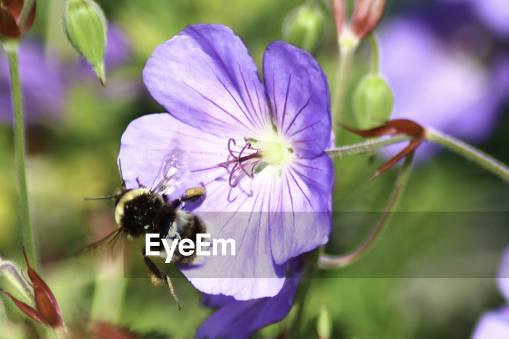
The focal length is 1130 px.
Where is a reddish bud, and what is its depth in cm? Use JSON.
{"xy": [361, 6], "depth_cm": 16.3}
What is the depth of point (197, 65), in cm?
15.8
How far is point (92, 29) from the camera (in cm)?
16.1
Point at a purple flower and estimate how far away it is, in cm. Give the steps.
Location: (239, 152)
Edge pixels: (201, 25), (280, 287)
Size in the image = √((280 - 201)² + (287 - 25)²) = 274 px
Physical size ≈ 3.9 cm
Depth = focal length × physical size / size in the image = 1130 × 3.9 / 274 = 16.1 cm
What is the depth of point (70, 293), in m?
0.21
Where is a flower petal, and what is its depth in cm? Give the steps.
Location: (209, 83)
Edge pixels: (158, 46), (269, 126)
Size in the image = √((269 - 158)² + (126 - 46)²) = 137 px
Physical size ≈ 1.9 cm
Depth = focal length × physical size / size in the image = 1130 × 1.9 / 137 = 15.7 cm
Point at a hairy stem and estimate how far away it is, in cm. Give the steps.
Location: (21, 157)
Edge pixels: (11, 42), (33, 268)
Size in the image = √((33 - 11)² + (268 - 42)²) = 227 px
Physical size ≈ 3.2 cm
Depth = focal length × physical size / size in the image = 1130 × 3.2 / 227 = 15.9 cm
